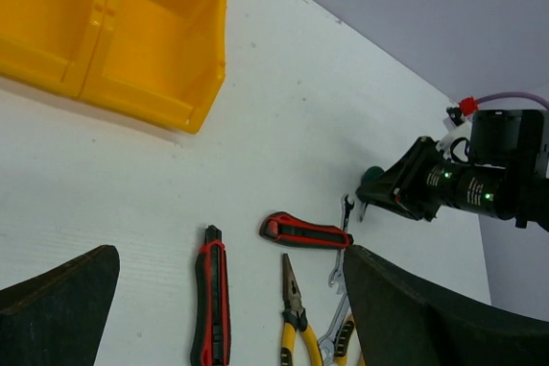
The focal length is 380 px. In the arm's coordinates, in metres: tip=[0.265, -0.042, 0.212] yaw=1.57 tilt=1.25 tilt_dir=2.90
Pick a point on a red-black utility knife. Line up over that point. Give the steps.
Red-black utility knife: at (210, 305)
Where the gripper would land: (89, 291)
Offset right in the picture ≈ 0.114 m
Offset up in the picture ≈ -0.010 m
Picture right, in the arm's axes = (cos(yaw), sin(yaw)) = (cos(1.57), sin(1.57)) = (0.001, 1.000)
Picture up, in the arm's axes = (-sin(yaw), cos(yaw)) = (-1.000, 0.001)
Move = offset right · picture right + offset up · picture up = 0.114 · (0.001, 1.000) + (-0.010) · (-1.000, 0.001) = (0.010, 0.114) m
Goal = tip + move = (0.265, -0.042) + (0.010, 0.114) = (0.275, 0.072) m
Distance to move = √(0.010² + 0.114²) = 0.114 m
Lined up before moving (within 0.02 m)? 0.114 ≥ 0.02, so no
